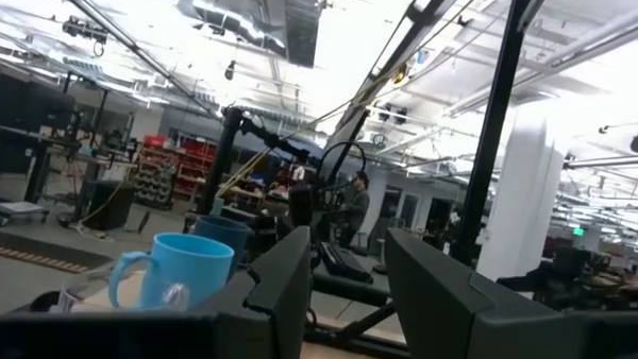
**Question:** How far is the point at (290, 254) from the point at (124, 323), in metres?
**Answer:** Approx. 0.05 meters

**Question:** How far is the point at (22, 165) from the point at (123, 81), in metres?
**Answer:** Approx. 1.82 meters

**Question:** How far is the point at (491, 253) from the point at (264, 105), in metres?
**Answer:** Approx. 3.84 meters

